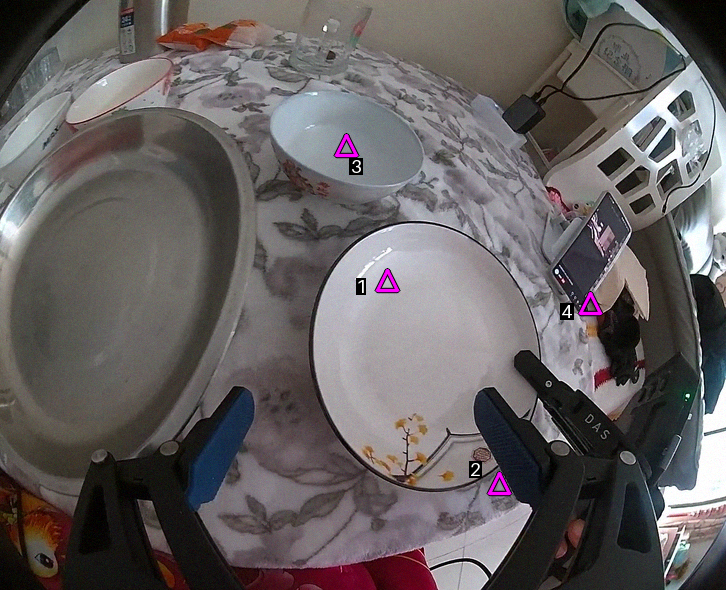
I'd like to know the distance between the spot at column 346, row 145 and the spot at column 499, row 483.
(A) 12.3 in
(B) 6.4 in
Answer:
A
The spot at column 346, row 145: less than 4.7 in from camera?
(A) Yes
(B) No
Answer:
B
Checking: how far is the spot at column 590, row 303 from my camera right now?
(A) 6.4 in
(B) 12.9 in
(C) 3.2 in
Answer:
B
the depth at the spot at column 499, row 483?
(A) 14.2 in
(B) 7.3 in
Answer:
B
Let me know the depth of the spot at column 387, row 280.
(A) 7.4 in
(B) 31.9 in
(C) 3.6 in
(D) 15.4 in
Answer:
A
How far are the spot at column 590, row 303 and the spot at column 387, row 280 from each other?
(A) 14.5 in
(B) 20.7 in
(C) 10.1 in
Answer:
A
